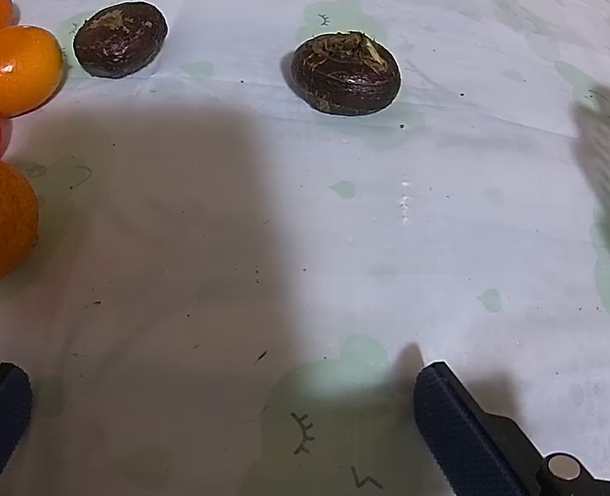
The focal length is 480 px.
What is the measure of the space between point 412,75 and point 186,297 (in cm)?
14.3

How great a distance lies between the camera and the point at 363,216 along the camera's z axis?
15.0cm

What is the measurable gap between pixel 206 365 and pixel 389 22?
196 millimetres

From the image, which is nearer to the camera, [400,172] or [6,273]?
[6,273]

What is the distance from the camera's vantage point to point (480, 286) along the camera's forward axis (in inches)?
5.54

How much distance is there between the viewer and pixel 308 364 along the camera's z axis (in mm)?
120

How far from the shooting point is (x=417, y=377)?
0.400 feet

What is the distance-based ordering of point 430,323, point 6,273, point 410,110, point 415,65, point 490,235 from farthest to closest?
point 415,65
point 410,110
point 490,235
point 430,323
point 6,273

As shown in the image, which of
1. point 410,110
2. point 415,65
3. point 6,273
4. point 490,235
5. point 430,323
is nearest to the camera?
point 6,273

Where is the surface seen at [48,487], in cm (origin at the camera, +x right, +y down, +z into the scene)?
(-5.9, 5.9, 9.2)

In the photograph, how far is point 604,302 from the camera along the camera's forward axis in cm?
14.4

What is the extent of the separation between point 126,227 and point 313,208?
2.30 inches

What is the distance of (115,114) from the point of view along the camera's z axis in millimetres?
164

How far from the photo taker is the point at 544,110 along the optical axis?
0.666 ft

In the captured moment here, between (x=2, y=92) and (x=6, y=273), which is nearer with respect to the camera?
(x=6, y=273)

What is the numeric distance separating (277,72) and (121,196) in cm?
8.8

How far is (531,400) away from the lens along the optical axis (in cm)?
12.2

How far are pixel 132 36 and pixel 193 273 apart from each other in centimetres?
10.2

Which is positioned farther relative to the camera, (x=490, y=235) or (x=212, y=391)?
(x=490, y=235)

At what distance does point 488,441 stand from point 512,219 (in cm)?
9.7

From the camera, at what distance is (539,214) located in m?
0.162

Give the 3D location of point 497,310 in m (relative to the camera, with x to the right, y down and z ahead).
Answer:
(0.060, 0.019, 0.137)

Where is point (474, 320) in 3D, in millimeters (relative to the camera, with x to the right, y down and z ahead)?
(51, 21, 133)
